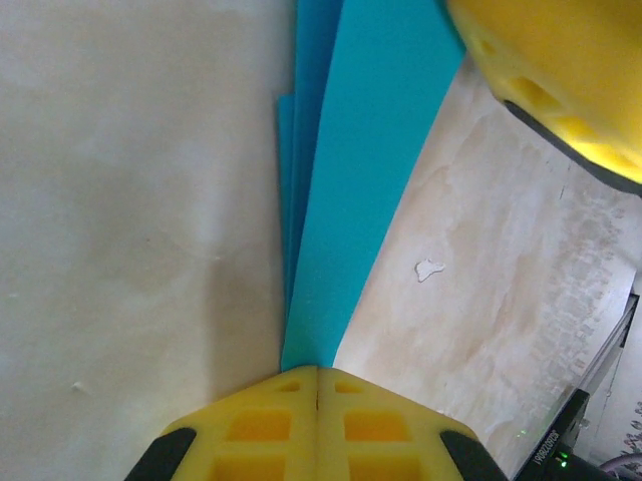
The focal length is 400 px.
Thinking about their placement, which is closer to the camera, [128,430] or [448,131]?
[128,430]

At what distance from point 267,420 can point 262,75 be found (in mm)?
60

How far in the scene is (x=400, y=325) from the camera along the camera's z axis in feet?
0.385

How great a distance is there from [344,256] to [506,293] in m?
0.119

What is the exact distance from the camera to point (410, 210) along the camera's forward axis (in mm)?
105

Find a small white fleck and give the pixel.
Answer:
[429, 269]

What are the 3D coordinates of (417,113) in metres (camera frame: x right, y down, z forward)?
(0.020, -0.026, 0.077)

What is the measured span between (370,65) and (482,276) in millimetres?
107

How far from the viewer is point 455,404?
0.166 m

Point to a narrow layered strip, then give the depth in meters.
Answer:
(351, 180), 0.076 meters

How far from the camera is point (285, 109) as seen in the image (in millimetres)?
68

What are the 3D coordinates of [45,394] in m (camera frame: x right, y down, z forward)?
(-0.038, 0.021, 0.055)

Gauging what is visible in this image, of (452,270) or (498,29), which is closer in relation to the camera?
(498,29)

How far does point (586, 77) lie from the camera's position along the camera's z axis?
6.1 cm

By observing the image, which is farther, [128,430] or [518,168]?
[518,168]

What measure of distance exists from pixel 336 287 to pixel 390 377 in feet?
0.172

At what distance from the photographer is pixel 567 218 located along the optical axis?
0.204 meters

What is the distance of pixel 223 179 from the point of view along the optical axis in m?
0.065

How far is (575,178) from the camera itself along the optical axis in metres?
0.196
